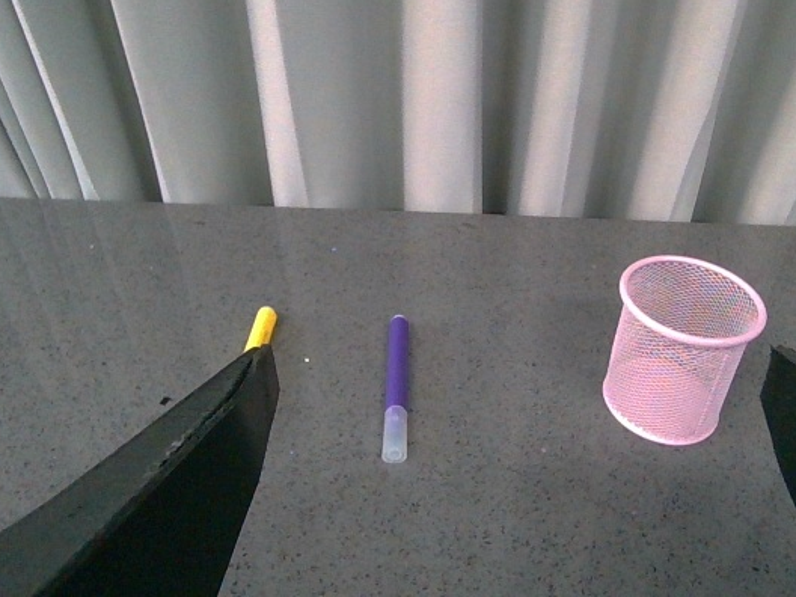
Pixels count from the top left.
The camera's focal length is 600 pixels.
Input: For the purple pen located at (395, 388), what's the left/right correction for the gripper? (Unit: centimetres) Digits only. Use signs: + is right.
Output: -5.2
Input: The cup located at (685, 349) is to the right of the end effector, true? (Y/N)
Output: Y.
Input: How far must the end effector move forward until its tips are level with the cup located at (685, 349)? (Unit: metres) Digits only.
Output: 0.195
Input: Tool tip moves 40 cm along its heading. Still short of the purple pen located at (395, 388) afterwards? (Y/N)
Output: N.
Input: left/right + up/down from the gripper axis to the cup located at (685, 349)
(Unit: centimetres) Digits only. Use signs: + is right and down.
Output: (12.4, 15.9)
